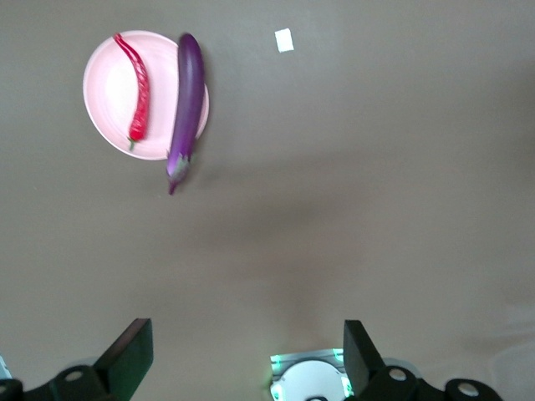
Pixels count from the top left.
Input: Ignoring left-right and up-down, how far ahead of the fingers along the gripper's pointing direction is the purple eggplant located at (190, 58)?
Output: 335mm
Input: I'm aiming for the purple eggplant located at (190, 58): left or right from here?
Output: left
